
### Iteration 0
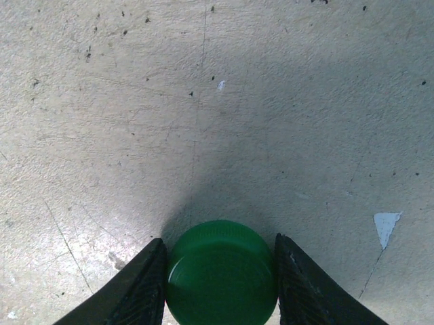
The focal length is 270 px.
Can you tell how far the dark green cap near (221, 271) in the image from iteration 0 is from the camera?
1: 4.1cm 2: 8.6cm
2

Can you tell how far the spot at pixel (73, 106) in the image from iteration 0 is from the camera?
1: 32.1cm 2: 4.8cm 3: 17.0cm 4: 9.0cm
4


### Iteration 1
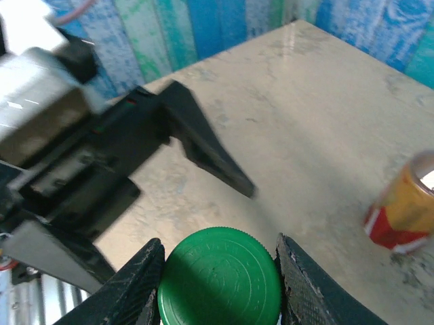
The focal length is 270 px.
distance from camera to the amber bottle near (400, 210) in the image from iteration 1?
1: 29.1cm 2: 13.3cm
1

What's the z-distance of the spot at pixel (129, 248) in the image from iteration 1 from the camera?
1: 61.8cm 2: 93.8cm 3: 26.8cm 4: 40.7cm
4

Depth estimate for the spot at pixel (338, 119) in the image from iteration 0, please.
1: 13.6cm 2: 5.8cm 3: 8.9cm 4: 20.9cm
3

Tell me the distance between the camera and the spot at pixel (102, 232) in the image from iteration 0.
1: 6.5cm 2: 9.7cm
2

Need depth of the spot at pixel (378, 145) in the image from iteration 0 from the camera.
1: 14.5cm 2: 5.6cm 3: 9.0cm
3

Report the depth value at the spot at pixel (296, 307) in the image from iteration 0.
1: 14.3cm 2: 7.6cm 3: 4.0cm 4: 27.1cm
2

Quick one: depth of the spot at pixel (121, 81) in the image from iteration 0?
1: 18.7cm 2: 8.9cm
2

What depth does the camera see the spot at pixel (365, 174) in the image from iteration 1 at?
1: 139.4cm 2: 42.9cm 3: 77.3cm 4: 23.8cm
2

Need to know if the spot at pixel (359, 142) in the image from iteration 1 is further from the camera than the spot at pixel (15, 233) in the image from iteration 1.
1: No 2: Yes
2

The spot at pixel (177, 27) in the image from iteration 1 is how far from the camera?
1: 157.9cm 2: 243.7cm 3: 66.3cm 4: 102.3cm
3

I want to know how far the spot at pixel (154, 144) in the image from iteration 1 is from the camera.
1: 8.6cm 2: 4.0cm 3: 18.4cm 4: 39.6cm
3

